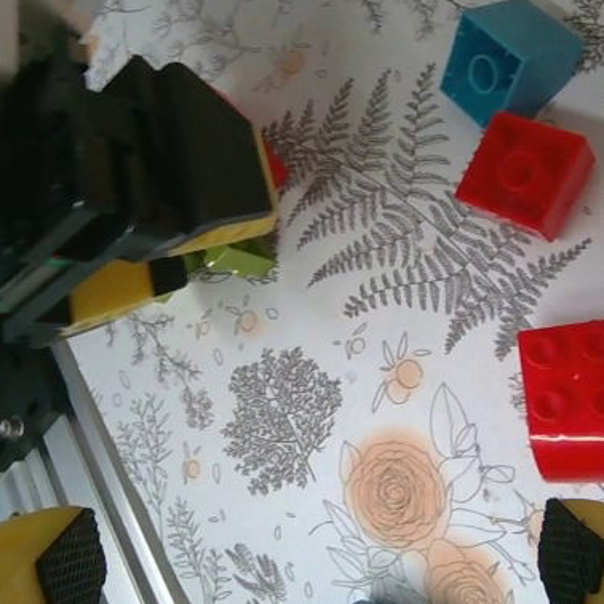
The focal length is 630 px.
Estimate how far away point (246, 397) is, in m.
0.27
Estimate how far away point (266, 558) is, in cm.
25.4
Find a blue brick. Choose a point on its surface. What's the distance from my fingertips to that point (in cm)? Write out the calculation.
Where the fingertips would meet: at (321, 532), depth ≈ 9.3 cm
Blue brick: at (516, 55), depth ≈ 19.6 cm
Forward = object depth - fingertip depth = 19.6 - 9.3 = 10.3 cm
Right of the fingertips ≈ 6.3 cm
Down from the fingertips ≈ -11.1 cm
Distance = √(forward² + right² + down²) = √(10.3² + 6.3² + (-11.1)²) = 16.4 cm
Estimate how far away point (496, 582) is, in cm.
20.4
